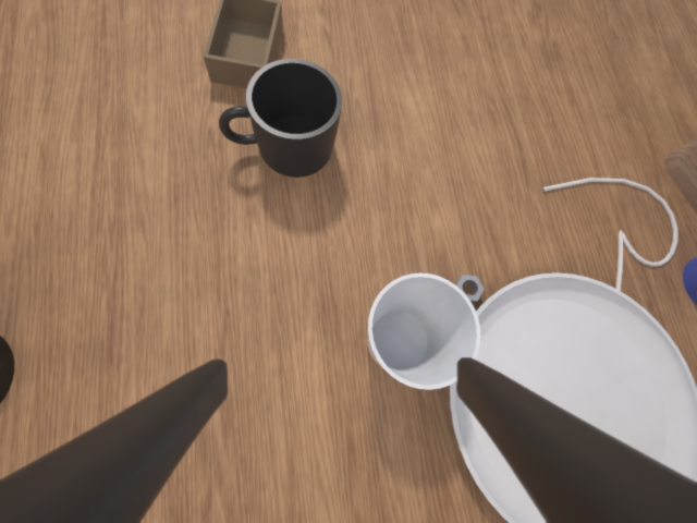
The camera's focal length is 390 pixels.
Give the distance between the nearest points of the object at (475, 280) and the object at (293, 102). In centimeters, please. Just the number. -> 19
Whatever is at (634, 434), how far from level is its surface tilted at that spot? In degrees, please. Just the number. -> 0
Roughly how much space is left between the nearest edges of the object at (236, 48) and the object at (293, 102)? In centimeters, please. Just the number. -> 3
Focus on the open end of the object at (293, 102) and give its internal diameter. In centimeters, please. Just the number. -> 8
